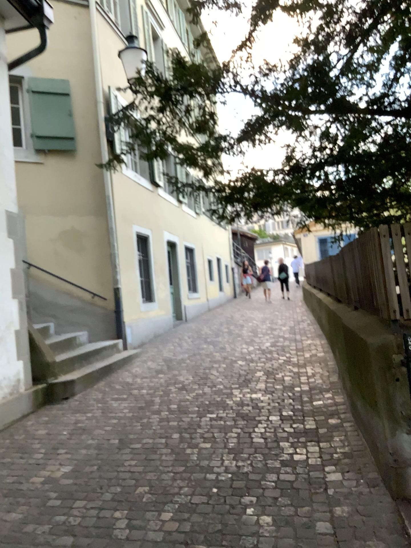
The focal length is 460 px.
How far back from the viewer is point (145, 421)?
4.20 m

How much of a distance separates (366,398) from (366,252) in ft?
3.04

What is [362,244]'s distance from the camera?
2.98 meters

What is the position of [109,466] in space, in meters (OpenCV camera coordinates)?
(-0.70, 1.45, 3.35)

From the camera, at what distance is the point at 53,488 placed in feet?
10.1

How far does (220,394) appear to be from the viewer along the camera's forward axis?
491 centimetres

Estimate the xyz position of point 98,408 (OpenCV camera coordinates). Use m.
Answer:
(-1.07, 1.42, 4.62)

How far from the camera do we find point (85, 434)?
3.98m

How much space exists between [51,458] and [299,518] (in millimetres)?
1992

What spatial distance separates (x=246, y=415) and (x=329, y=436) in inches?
35.0

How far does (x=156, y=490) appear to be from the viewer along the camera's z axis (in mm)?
2955

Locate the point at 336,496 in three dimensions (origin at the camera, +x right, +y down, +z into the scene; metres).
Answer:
(0.77, 1.34, 2.69)

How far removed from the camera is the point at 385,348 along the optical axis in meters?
2.68

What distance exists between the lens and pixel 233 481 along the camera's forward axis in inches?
118

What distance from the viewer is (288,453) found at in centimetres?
333
